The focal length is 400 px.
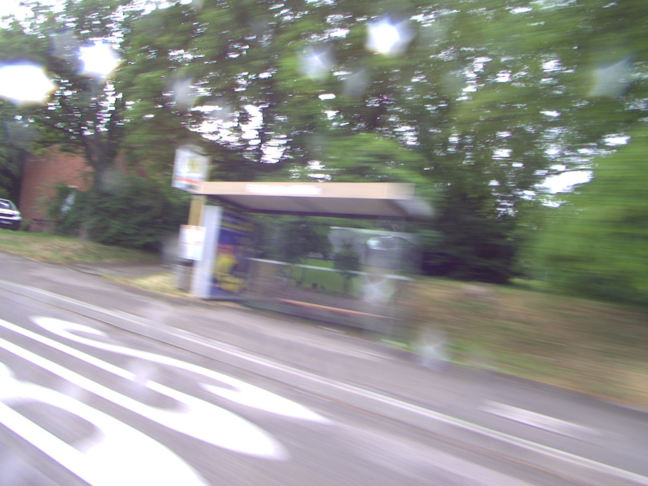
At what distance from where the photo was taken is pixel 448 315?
27.4 ft

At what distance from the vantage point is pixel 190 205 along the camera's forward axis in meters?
18.2

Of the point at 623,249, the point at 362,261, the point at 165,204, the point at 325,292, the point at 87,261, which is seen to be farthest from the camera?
the point at 165,204

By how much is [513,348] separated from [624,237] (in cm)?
258

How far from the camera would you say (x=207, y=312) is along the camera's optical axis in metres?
7.78

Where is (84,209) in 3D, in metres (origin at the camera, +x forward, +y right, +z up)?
(17.93, -11.11, 1.51)

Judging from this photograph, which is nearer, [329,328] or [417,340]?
[417,340]

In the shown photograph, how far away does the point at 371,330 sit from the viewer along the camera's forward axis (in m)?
8.00

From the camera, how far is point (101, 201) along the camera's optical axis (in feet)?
55.1

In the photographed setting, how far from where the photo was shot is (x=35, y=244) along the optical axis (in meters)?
15.2

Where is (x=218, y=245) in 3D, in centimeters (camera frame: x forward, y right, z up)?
(838, -225, -4)

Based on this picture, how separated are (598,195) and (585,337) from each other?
9.47ft

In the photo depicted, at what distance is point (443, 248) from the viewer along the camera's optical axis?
1634cm

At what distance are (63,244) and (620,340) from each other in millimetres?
17857

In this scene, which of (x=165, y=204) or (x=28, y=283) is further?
(x=165, y=204)

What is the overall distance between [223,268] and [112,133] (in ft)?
41.8

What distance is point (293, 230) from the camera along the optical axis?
31.9 ft

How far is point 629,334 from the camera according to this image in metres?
7.24

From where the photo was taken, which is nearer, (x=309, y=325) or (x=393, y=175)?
(x=309, y=325)

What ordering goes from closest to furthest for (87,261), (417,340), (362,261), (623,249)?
1. (623,249)
2. (417,340)
3. (362,261)
4. (87,261)

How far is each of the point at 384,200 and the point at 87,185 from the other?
19605 millimetres

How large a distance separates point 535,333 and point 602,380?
1434mm

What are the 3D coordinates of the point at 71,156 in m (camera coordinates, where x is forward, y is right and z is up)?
(20.60, -13.44, 4.41)
